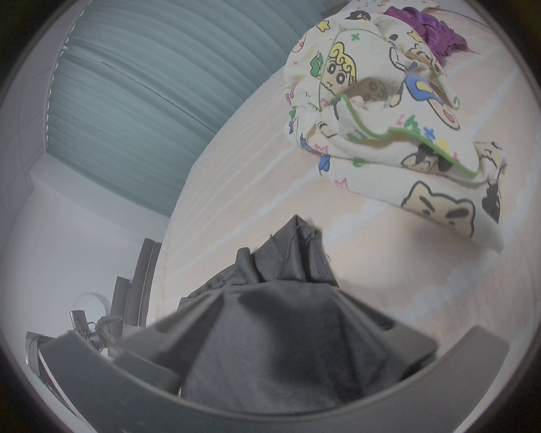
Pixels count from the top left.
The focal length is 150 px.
Q1. Depth reading at the spot at <282, 134>? Answer in mm.
A1. About 246 millimeters.

Q2. Depth reading at the spot at <150, 216>? Answer in mm.
A2. About 1874 millimeters.

Q3. Depth reading at the spot at <335, 266>? Answer in mm.
A3. About 104 millimeters.

Q4. Depth reading at the spot at <277, 83>? Answer in mm.
A4. About 498 millimeters.

Q5. Depth reading at the spot at <201, 234>? Answer in mm.
A5. About 324 millimeters.

Q6. Depth reading at the spot at <157, 183>? Answer in mm.
A6. About 1621 millimeters.

Q7. Distance of the spot at <211, 137> from the lens? Answer in mm.
A7. About 1343 millimeters.

